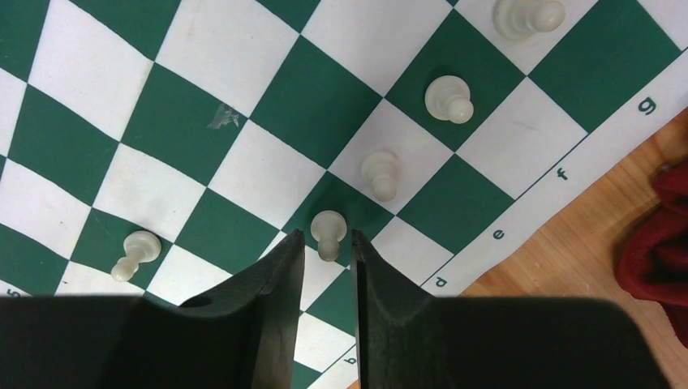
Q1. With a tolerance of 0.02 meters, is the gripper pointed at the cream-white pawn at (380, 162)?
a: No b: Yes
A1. a: No

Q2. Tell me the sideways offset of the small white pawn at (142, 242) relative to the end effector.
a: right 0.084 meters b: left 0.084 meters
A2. b: left 0.084 meters

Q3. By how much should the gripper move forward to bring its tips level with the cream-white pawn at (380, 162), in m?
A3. 0.015 meters.

